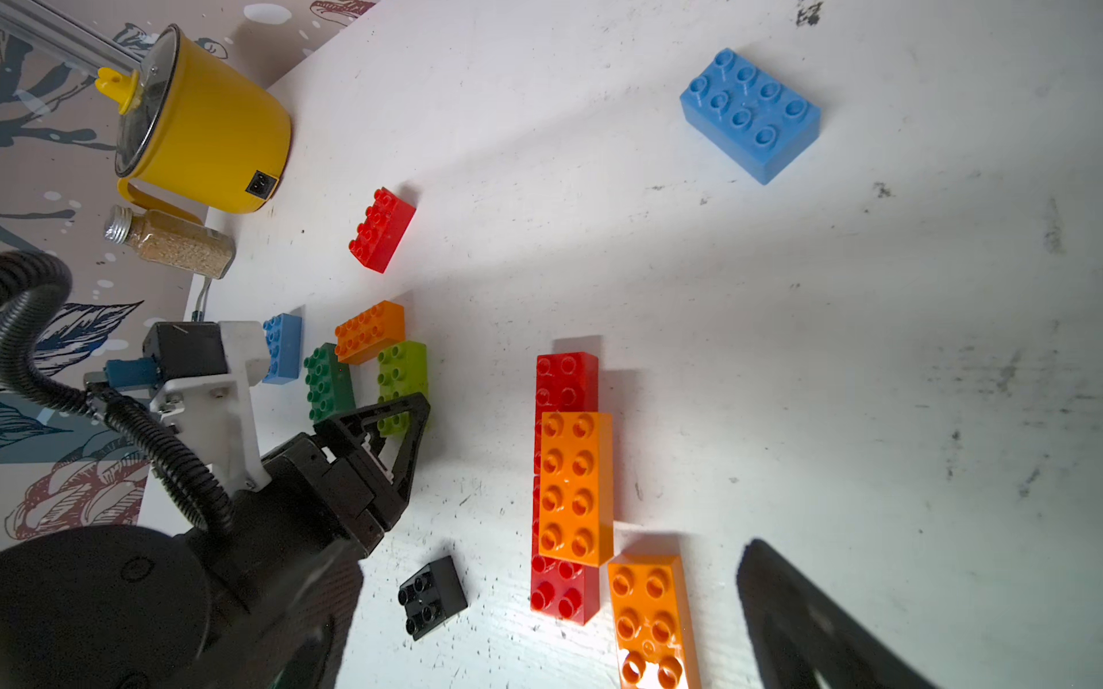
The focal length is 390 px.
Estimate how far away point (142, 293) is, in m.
0.610
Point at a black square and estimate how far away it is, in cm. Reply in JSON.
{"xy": [432, 596], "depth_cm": 23.9}
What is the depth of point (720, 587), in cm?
18.0
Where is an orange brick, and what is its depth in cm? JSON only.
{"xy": [577, 486], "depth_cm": 18.4}
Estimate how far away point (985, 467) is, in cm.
14.4
